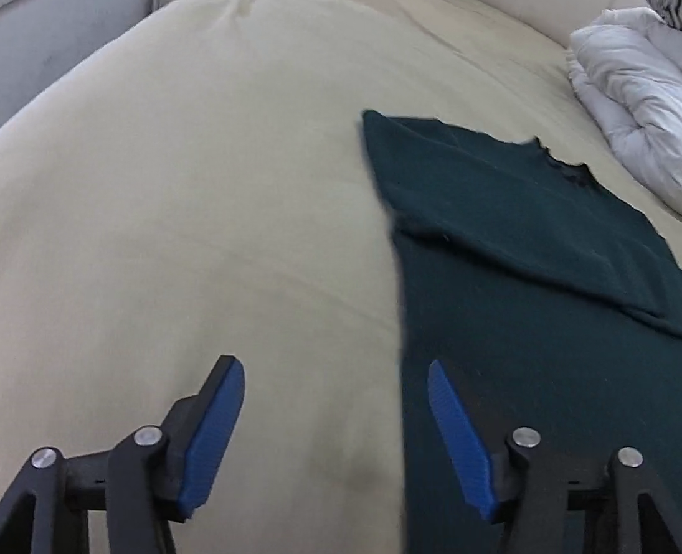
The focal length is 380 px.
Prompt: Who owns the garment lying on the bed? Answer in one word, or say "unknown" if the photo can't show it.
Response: Unknown

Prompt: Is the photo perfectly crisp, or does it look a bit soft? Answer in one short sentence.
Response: The photo looks a bit soft, without much fine detail.

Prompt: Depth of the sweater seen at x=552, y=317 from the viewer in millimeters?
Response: 249

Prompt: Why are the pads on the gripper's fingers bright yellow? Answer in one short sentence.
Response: The pads on the gripper's fingers are blue, not yellow.

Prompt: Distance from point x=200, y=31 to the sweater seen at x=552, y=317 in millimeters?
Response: 451

